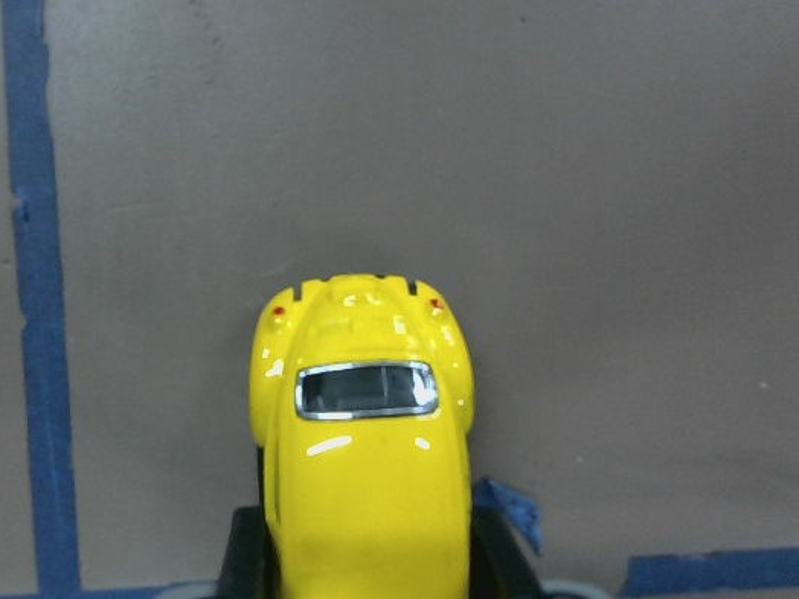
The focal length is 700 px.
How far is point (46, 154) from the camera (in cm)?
16.2
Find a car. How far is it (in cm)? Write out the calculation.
Position in the image: (360, 358)
Edge pixels: (262, 470), (468, 465)
Size in the image = √((468 - 262)² + (470 - 465)²) = 206 px
Real size ≈ 4.0 cm
Distance = focal length × real size / size in the image = 700 × 4.0 / 206 = 13.6 cm
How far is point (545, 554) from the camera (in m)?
0.170
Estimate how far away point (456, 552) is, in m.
0.132
